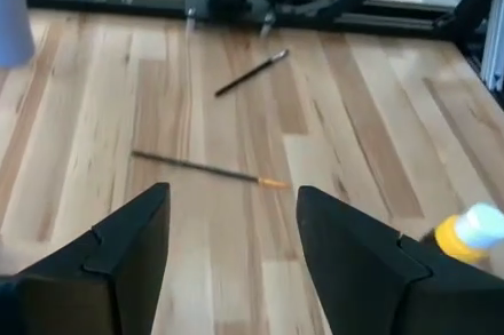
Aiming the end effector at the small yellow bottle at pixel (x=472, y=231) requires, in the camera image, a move down.
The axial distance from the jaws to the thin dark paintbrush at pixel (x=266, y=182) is 24 cm.
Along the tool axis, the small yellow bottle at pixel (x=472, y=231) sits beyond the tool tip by 13 cm.
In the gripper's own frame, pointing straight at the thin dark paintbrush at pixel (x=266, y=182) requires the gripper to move down.
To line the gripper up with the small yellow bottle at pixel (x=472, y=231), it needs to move 18 cm right.
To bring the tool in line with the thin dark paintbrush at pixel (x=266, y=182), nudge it right.
